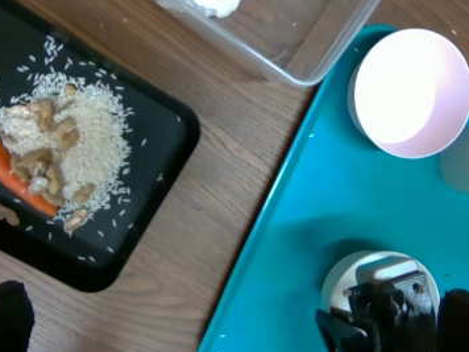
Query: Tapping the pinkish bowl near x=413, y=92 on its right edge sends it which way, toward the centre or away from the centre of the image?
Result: Toward the centre.
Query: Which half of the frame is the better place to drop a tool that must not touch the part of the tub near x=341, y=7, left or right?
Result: Left.
